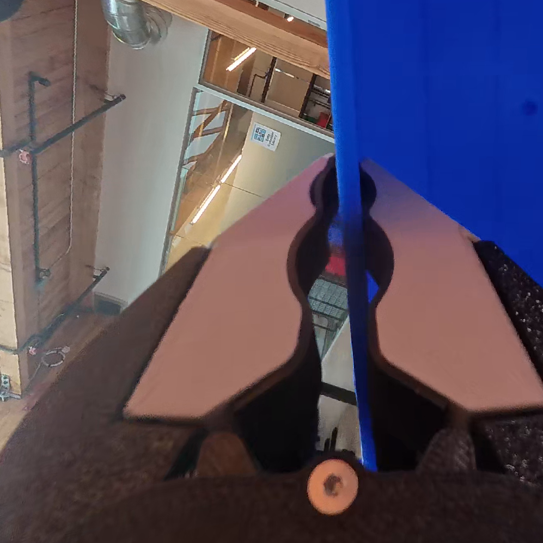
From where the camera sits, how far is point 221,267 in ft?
0.308

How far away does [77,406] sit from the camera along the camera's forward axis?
7.5 cm

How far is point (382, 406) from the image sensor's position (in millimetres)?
78

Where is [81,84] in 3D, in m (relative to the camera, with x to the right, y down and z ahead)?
(-1.723, -1.798, 4.303)

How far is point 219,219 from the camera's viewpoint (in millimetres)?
5164

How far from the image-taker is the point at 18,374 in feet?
17.716

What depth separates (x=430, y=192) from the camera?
0.635ft

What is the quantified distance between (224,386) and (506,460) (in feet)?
0.136

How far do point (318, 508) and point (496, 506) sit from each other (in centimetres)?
2.0

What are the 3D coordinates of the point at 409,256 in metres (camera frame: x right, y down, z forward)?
(0.030, -0.004, 0.089)

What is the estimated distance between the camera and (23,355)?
5.275m

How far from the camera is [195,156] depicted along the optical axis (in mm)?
4690

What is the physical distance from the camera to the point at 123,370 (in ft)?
0.257

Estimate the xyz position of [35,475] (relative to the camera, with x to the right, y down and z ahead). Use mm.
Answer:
(-28, 25, 68)
